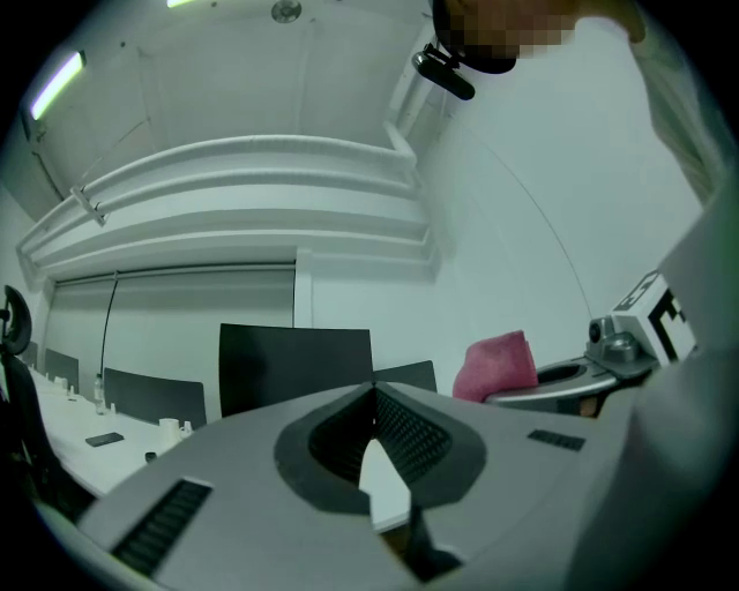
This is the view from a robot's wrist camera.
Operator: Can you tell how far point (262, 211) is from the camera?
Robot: 92.9 cm
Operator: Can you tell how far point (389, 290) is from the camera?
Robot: 111.1 cm
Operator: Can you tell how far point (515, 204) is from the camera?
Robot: 69.8 cm
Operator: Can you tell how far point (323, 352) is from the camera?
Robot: 62.1 cm
